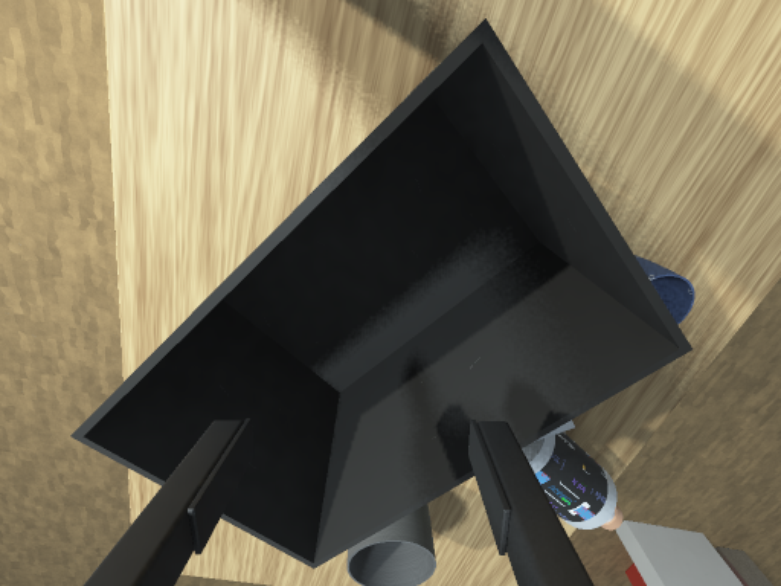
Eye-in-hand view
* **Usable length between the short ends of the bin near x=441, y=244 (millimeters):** 232 millimeters
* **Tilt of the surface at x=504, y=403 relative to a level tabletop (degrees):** 90°
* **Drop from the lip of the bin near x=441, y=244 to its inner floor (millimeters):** 152 millimeters
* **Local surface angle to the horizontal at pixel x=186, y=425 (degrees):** 90°
